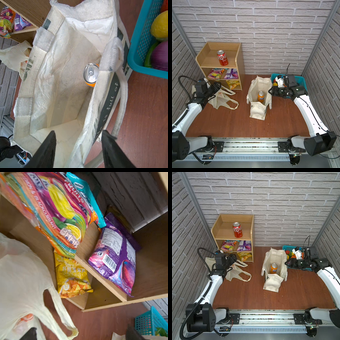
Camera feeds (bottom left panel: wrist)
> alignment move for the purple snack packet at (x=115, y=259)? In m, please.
0.075 metres right and 0.002 metres up.
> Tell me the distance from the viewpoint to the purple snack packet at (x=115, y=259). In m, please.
0.231 metres.
